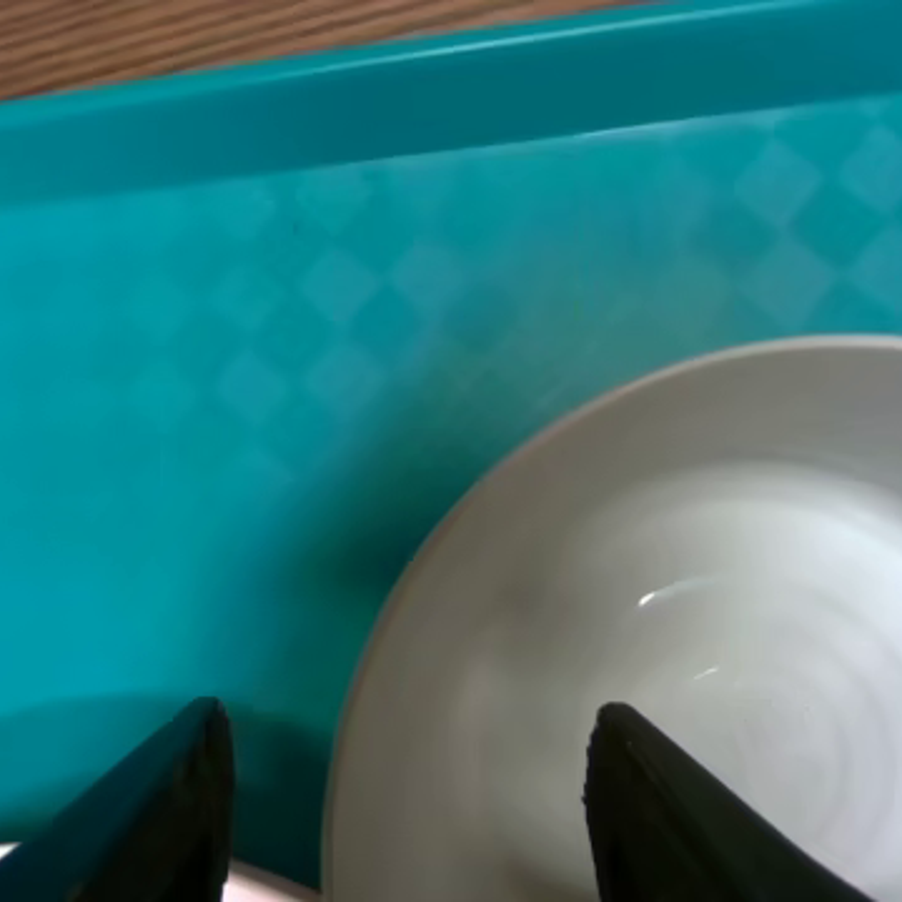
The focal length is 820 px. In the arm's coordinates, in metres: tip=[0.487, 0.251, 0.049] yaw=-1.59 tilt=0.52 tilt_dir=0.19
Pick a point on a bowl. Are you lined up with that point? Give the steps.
Bowl: pixel (850, 547)
Going straight down, the gripper lands at: (426, 694)
Gap right in the image: about 0.067 m
Gap up in the image: about 0.022 m
Image right, in the arm's axes = (cos(yaw), sin(yaw)) = (cos(-1.59), sin(-1.59)) = (-0.019, -1.000)
Image up, in the arm's axes = (-sin(yaw), cos(yaw)) = (1.000, -0.019)
Move = gap right * image right + gap up * image up = 0.067 * (-0.019, -1.000) + 0.022 * (1.000, -0.019) = (0.021, -0.067) m
Target = tip + move = (0.487, 0.251) + (0.021, -0.067) = (0.508, 0.184) m
Length of the move = sqrt(0.021^2 + (-0.067)^2) = 0.070 m
Lined up (within 0.02 m)? 0.070 >= 0.02, so no
